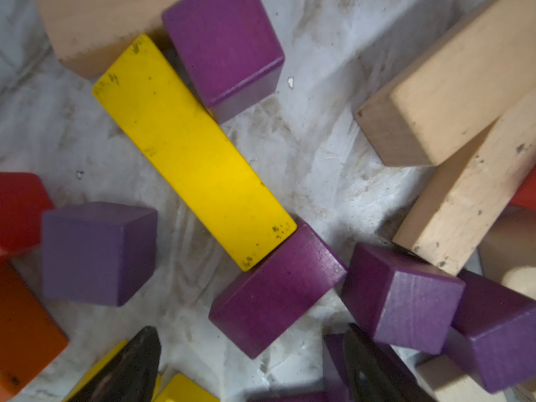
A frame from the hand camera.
The maximum extent of the purple bar at <274, 292> is roughly 6cm.
Edge to edge, the yellow bar at <140, 89> spans 3cm.
Measured across, the purple bar at <274, 292> comes to 3cm.
In this image, the depth of the purple bar at <274, 292> is roughly 9cm.
